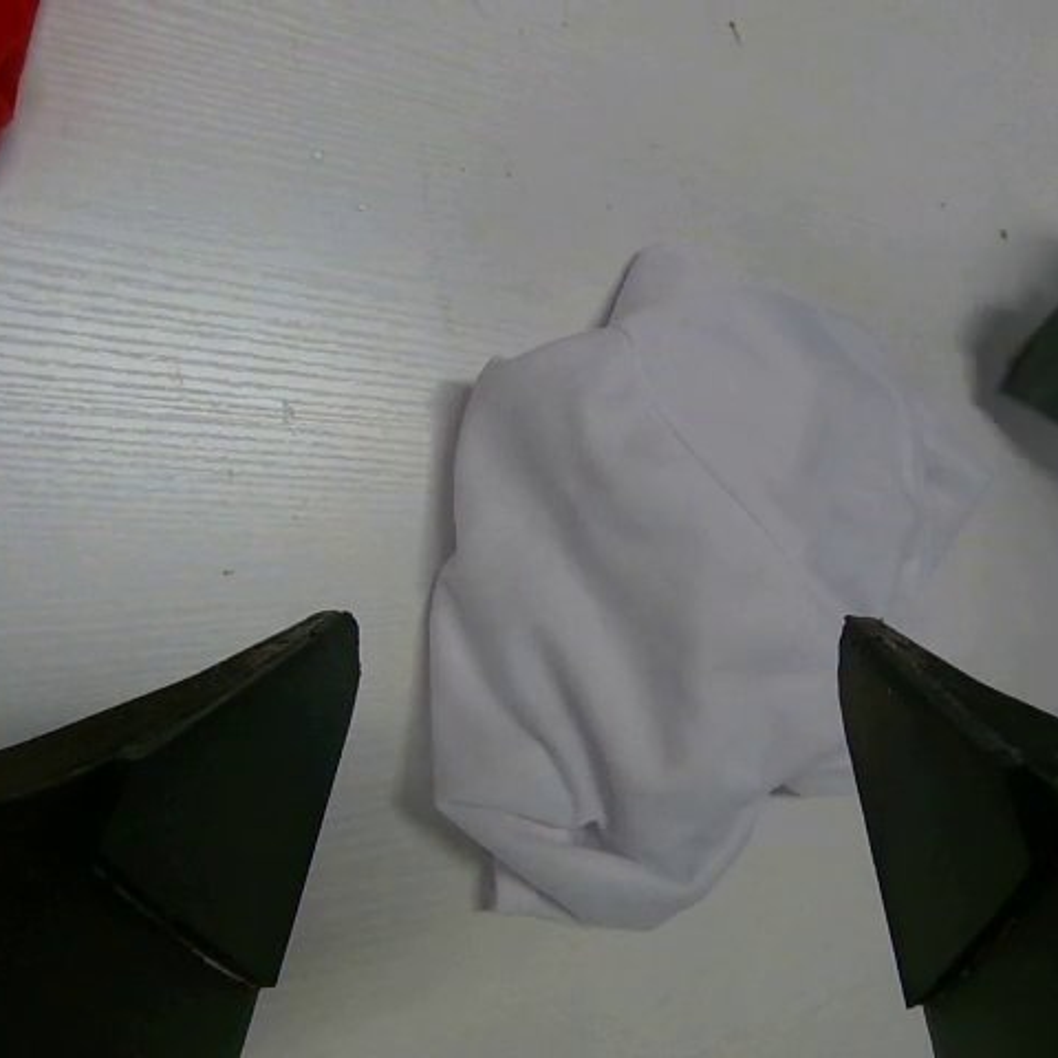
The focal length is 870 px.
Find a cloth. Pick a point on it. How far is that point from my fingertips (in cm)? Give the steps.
Where the fingertips would meet: at (593, 635), depth ≈ 14.9 cm
Cloth: at (702, 479), depth ≈ 27.4 cm
Ahead = object depth - fingertip depth = 27.4 - 14.9 = 12.5 cm
Right of the fingertips ≈ 3.0 cm
Down from the fingertips ≈ -3.5 cm
Straight-line distance = √(ahead² + right² + down²) = √(12.5² + 3.0² + (-3.5)²) = 13.3 cm
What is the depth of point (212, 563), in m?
0.256
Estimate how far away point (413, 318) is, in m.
0.291
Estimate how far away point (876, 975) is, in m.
0.414
